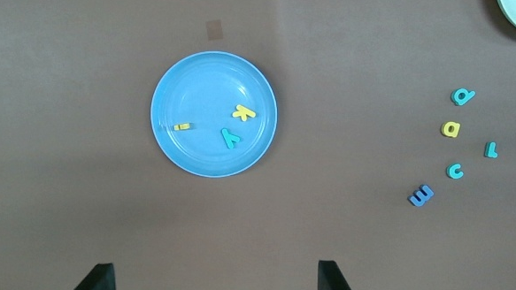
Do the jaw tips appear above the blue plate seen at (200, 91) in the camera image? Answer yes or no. no
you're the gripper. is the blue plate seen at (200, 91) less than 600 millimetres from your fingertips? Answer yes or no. yes
